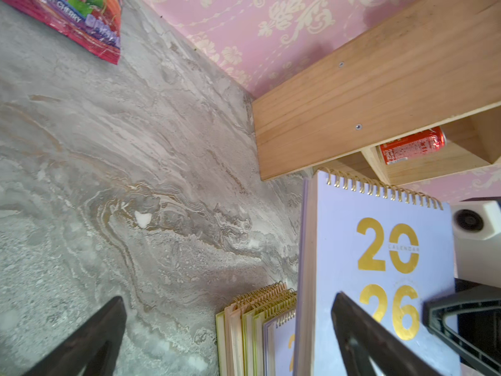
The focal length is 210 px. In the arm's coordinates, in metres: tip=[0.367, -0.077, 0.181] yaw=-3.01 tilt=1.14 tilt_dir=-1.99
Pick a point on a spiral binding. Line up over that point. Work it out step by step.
Spiral binding: pixel (385, 190)
Spot straight below the gripper: (94, 294)
Error right in the image: about 0.114 m
Error up in the image: about 0.071 m
Image right, in the arm's axes = (cos(yaw), sin(yaw)) = (cos(-3.01), sin(-3.01)) = (-0.991, -0.131)
Image up, in the arm's axes = (-sin(yaw), cos(yaw)) = (0.131, -0.991)
Move = error right * image right + error up * image up = 0.114 * (-0.991, -0.131) + 0.071 * (0.131, -0.991) = (-0.104, -0.085) m
Goal = tip + move = (0.367, -0.077) + (-0.104, -0.085) = (0.263, -0.162) m
Length of the move = sqrt((-0.104)^2 + (-0.085)^2) = 0.134 m
Already lined up (within 0.02 m)? 0.134 >= 0.02, so no
